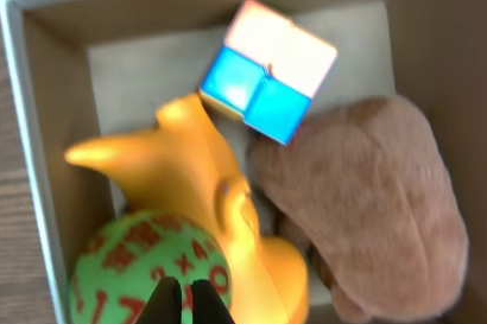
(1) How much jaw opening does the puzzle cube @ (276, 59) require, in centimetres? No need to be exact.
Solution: 5 cm
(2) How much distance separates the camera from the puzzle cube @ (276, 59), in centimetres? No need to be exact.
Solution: 18 cm
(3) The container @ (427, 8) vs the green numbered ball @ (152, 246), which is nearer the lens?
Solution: The green numbered ball
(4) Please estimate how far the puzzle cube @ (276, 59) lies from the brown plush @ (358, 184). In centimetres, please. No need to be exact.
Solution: 7 cm
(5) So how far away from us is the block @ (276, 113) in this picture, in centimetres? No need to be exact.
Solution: 19 cm
